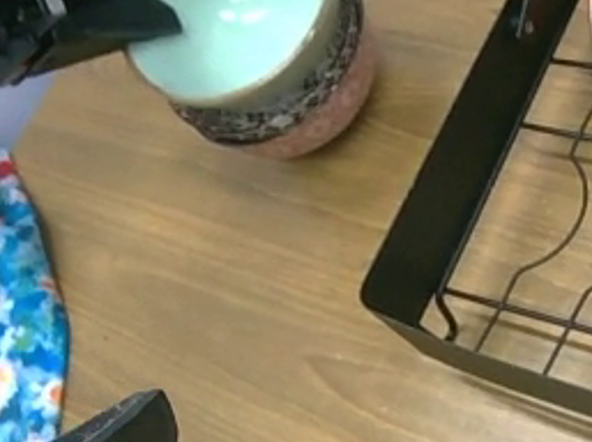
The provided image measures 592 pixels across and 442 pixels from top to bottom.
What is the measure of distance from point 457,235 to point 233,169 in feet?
0.643

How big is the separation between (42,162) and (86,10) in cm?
25.5

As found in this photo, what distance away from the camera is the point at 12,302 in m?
0.598

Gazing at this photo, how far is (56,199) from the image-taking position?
2.189 feet

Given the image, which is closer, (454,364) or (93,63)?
(454,364)

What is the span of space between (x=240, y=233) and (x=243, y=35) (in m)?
0.117

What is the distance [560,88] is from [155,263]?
0.268 metres

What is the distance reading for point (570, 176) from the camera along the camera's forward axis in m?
0.432

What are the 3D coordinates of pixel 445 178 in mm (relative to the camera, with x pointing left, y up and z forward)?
(-67, 19, 401)

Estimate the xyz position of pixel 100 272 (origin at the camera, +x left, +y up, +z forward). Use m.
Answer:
(0.123, -0.034, 0.605)

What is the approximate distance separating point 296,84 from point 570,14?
14.0 centimetres

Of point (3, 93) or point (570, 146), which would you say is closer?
point (570, 146)

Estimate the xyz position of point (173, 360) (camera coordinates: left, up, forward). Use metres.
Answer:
(0.068, -0.080, 0.531)

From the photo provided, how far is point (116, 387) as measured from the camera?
547 millimetres

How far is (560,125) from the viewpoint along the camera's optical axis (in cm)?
44.9

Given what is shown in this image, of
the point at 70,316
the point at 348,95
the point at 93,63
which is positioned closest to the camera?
the point at 348,95

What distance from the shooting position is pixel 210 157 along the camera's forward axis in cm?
59.3

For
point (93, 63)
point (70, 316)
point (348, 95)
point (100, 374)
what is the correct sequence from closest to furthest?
1. point (348, 95)
2. point (100, 374)
3. point (70, 316)
4. point (93, 63)

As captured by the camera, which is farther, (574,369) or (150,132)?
(150,132)

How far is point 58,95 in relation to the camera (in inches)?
28.61

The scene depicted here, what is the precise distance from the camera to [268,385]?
1.580ft

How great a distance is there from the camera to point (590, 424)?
1.210ft

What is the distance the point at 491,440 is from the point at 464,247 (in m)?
0.091
